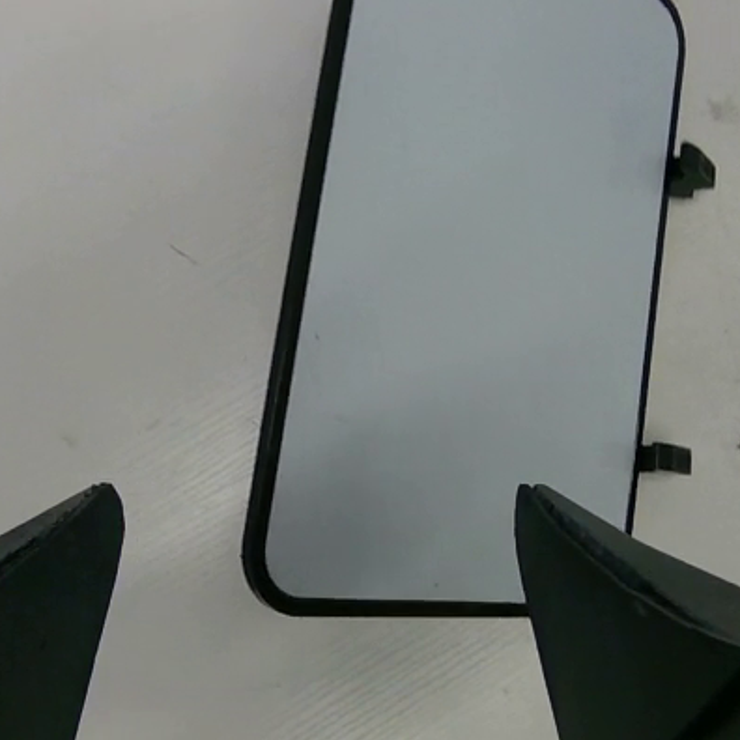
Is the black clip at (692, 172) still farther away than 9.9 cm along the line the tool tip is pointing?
Yes.
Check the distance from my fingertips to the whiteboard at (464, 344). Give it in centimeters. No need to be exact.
About 13 cm.
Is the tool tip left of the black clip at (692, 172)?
Yes.
